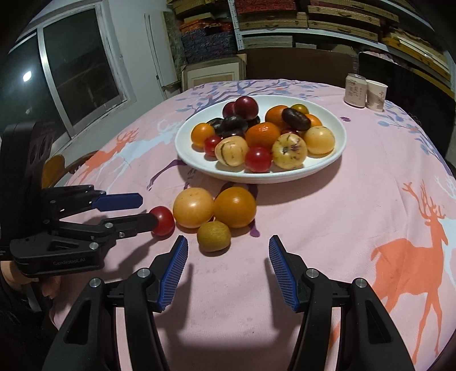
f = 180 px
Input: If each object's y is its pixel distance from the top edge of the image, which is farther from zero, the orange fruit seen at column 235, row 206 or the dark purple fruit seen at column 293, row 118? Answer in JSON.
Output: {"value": "the orange fruit"}
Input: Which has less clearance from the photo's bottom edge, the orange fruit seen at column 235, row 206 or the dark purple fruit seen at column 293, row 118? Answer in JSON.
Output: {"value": "the orange fruit"}
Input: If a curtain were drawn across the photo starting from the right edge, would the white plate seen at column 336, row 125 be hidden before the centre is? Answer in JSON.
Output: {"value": "yes"}
